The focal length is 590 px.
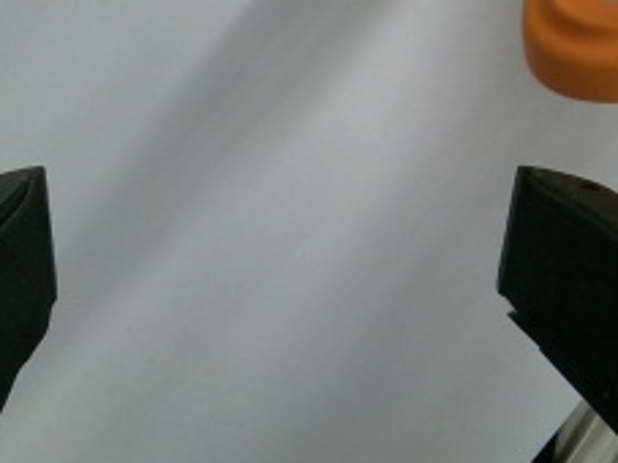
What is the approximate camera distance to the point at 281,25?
196mm

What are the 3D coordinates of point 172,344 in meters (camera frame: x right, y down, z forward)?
(-0.046, 0.038, 0.197)

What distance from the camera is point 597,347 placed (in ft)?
0.292

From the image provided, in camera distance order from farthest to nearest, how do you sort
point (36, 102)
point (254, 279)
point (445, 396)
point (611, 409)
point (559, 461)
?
point (559, 461), point (445, 396), point (254, 279), point (36, 102), point (611, 409)

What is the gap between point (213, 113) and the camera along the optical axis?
0.633 feet

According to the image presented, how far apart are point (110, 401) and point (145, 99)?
3.99 inches

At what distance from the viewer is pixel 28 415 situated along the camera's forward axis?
7.34 inches

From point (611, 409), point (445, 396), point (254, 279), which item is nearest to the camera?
point (611, 409)

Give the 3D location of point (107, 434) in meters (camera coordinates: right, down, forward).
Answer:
(-0.068, 0.068, 0.194)

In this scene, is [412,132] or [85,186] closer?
[85,186]

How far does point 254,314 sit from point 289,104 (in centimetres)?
7.3

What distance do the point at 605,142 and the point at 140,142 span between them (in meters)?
0.174

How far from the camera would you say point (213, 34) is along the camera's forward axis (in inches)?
7.48

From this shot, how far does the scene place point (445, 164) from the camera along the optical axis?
8.58 inches

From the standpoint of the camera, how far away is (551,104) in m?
0.227

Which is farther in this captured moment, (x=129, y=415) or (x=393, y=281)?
(x=393, y=281)

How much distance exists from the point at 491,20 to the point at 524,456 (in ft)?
0.538

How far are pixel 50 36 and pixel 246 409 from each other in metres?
0.141

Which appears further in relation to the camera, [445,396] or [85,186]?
[445,396]

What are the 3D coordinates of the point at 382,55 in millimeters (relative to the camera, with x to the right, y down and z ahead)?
(25, -61, 207)

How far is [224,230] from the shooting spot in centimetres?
19.8

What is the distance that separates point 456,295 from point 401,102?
7.3 centimetres

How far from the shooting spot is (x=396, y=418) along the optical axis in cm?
22.3
